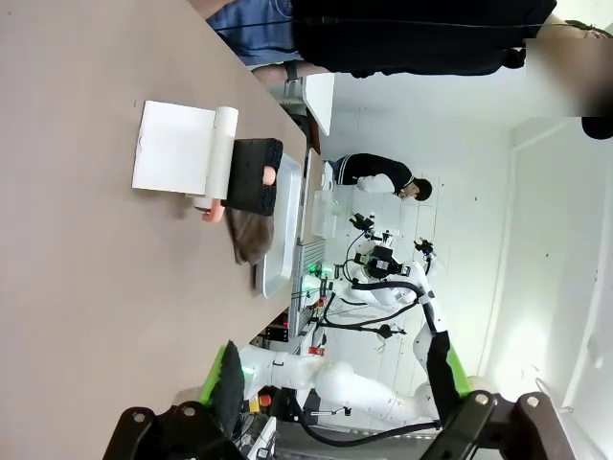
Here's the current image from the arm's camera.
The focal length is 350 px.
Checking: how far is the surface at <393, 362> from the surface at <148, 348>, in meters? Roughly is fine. 3.77 m
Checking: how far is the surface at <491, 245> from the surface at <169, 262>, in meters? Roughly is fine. 3.80 m
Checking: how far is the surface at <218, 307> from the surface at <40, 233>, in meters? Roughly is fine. 0.42 m
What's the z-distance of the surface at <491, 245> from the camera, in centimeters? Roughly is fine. 351 cm
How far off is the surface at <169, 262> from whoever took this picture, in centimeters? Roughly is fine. 45 cm
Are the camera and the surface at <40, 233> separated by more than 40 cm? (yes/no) no
